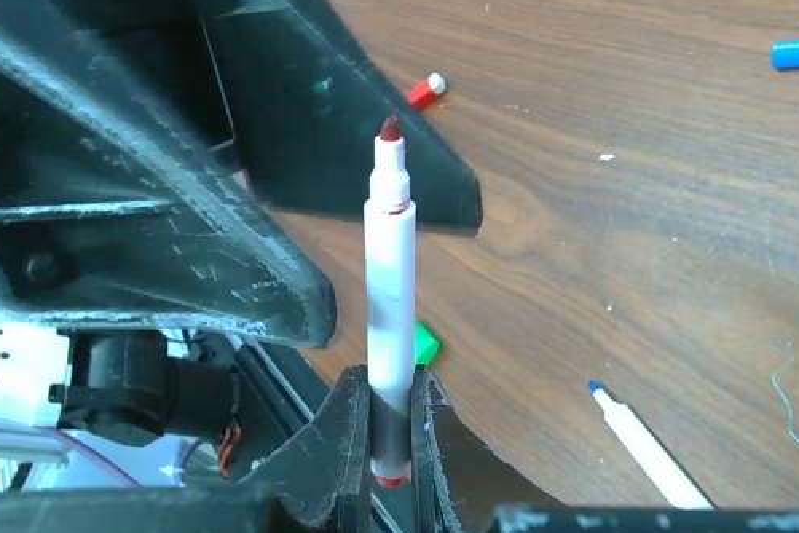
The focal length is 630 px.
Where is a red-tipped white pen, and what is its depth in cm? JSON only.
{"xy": [388, 208], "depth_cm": 10.7}
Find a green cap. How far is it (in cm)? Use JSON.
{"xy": [429, 343], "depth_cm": 39.6}
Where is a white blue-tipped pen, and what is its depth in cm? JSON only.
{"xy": [629, 428], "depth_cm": 30.3}
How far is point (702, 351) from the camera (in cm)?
29.2
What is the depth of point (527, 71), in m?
0.411
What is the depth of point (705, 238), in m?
0.303
